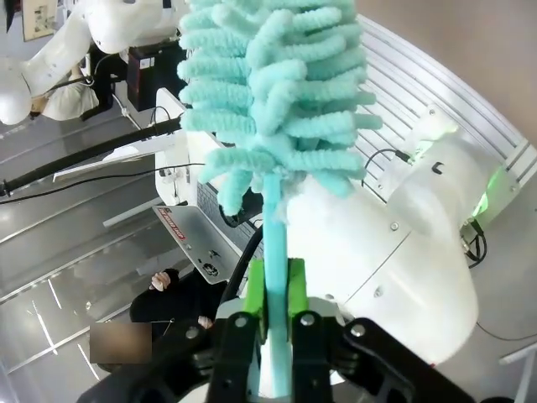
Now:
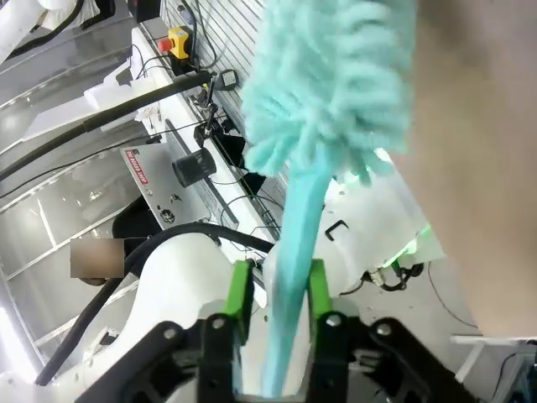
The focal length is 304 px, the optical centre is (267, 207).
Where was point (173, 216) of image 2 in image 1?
[215, 270]
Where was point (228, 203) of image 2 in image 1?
hidden
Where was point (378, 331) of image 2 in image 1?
on the gripper
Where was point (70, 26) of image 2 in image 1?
[70, 116]
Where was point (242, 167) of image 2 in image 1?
hidden
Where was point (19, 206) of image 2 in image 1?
[19, 299]
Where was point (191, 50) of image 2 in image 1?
hidden
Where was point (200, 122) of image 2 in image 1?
hidden
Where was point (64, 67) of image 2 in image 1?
hidden
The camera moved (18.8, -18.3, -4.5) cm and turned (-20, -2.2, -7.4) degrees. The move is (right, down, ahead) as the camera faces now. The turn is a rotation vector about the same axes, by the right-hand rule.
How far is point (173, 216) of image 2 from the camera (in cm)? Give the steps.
Same point in image 1: (215, 270)
Lens distortion: small
With the camera's turn undone = (215, 270) rotated by (20, 2.2, 7.4) degrees = (227, 157)
Disparity in y = 157 - 216 = -59 px
Pixels from centre = 157 - 207 = -50 px
Depth = (focal length · move down - pixels from centre · move ahead) / disparity = (304 · (-18.3) - (-50) · (-4.5)) / (-59) = (-5563.2 - 225) / (-59) = -5788.2 / (-59) = 98.1 cm
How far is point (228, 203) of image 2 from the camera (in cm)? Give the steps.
Same point in image 1: hidden, so can't triangulate
Estimated depth ≈ 87.2 cm
